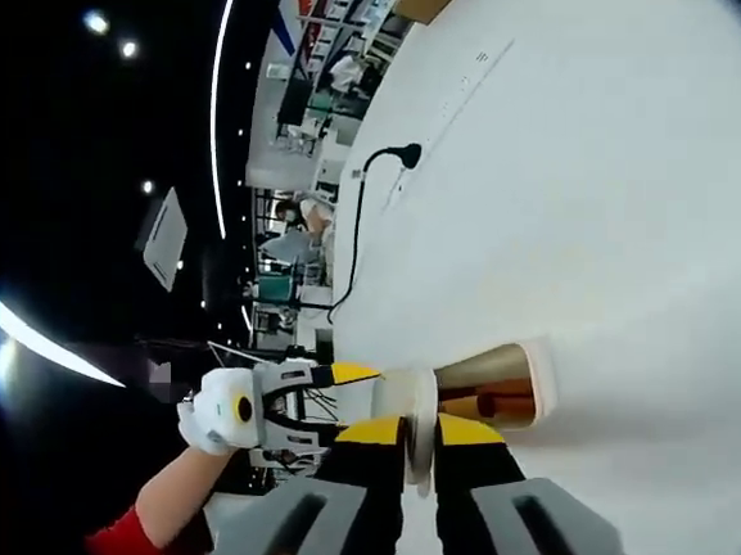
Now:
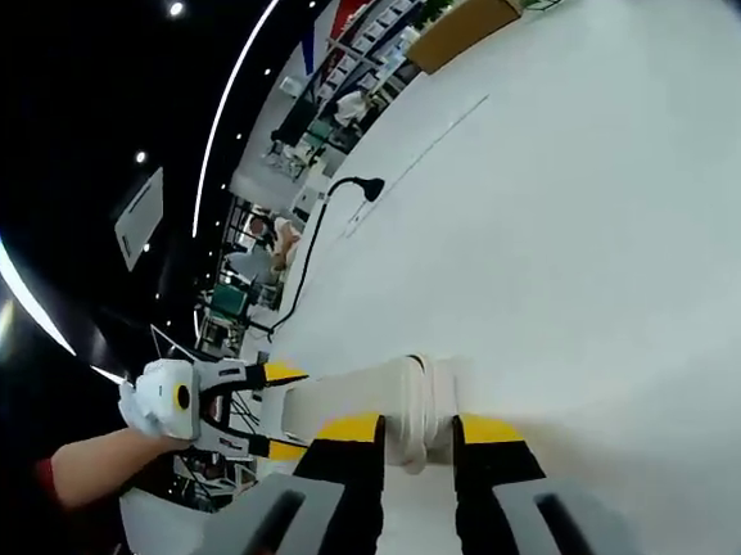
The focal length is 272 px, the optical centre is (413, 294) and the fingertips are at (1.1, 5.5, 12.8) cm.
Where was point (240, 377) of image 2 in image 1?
[306, 379]
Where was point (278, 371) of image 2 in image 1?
[346, 372]
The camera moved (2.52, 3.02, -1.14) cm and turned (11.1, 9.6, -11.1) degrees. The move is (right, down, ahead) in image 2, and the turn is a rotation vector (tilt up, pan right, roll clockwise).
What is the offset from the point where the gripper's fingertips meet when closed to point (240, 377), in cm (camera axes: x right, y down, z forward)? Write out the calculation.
Same point in image 1: (306, 379)
Lens distortion: too large to triangulate
Depth ~ 23.5 cm
Right of the camera ~ -18.2 cm
Down from the camera ~ 8.7 cm
Offset = (right, down, depth) - fingertips = (-18.2, 8.7, 23.5) - (1.1, 5.5, 12.8) = (-19.3, 3.2, 10.7) cm
Between the fingers? no
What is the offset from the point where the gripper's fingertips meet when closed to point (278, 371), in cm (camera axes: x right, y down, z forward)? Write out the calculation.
Same point in image 1: (346, 372)
Lens distortion: too large to triangulate
Depth ~ 25.6 cm
Right of the camera ~ -14.4 cm
Down from the camera ~ 8.3 cm
Offset = (right, down, depth) - fingertips = (-14.4, 8.3, 25.6) - (1.1, 5.5, 12.8) = (-15.5, 2.8, 12.8) cm
Between the fingers? no
